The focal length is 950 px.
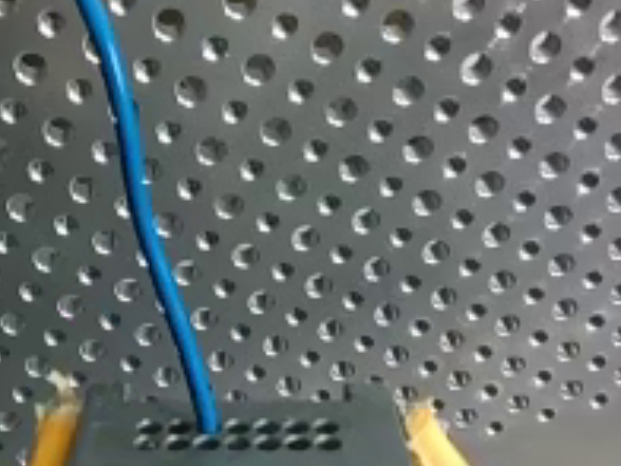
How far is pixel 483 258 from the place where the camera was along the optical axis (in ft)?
1.070

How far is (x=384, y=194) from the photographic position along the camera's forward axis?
1.004 ft

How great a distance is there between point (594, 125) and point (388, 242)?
0.072m

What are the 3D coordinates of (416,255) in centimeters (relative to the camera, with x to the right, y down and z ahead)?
(3.5, 0.8, 32.1)

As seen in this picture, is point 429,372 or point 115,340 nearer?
point 115,340

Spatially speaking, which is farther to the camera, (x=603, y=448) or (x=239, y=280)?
(x=603, y=448)

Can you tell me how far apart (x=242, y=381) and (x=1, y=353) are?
8.5cm

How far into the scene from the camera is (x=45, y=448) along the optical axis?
0.393 feet

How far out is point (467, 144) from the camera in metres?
0.301

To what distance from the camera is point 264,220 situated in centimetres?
30.8

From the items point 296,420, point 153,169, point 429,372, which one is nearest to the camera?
point 296,420

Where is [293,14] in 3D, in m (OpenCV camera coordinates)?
(-0.005, -0.060, 0.268)

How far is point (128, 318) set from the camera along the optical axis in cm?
31.5

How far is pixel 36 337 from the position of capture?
0.312m

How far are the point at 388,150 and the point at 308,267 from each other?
0.155 feet

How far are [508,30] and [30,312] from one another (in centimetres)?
17.1

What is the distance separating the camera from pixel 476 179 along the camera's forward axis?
1.013 feet
